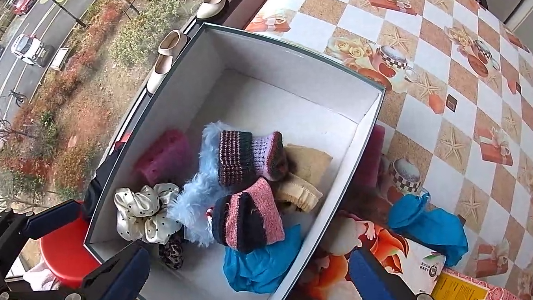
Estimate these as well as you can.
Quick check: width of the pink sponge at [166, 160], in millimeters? Approx. 65 millimeters.
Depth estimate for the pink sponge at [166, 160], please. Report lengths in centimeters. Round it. Approx. 26 centimeters.
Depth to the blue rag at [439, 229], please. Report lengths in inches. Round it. Approx. 8 inches.
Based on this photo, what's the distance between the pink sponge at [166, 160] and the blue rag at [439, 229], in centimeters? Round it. Approx. 31 centimeters.
